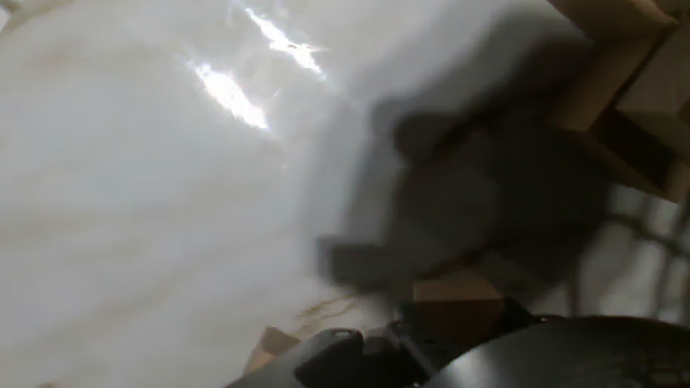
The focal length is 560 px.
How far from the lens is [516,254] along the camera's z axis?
1.060 feet

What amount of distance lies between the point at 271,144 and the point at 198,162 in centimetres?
4.2

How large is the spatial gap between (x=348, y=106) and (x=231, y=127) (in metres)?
0.07

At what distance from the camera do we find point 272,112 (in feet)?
1.02

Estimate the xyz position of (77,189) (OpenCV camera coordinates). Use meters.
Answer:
(-0.147, -0.002, 0.314)

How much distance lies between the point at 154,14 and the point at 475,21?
175mm

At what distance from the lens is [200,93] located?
310 mm

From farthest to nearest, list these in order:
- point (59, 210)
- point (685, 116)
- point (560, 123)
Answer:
point (59, 210)
point (560, 123)
point (685, 116)

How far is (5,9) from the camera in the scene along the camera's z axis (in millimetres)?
303

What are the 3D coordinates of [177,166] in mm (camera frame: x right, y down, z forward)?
(-93, -16, 314)

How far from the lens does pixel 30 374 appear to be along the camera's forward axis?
323 mm

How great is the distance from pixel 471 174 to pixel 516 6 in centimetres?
9.6

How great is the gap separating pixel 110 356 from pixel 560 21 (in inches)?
12.33

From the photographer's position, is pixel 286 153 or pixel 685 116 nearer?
pixel 685 116

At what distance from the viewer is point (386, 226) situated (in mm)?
320

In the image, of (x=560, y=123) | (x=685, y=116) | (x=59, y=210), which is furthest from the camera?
(x=59, y=210)

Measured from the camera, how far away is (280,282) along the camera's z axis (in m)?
0.32

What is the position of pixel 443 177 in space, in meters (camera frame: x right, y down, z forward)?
(0.056, -0.010, 0.318)

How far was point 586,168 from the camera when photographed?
0.32 metres

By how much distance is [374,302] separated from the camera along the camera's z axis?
1.063 feet

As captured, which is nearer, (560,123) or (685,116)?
(685,116)

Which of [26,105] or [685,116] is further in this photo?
[26,105]

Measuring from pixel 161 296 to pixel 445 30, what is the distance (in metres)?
0.22
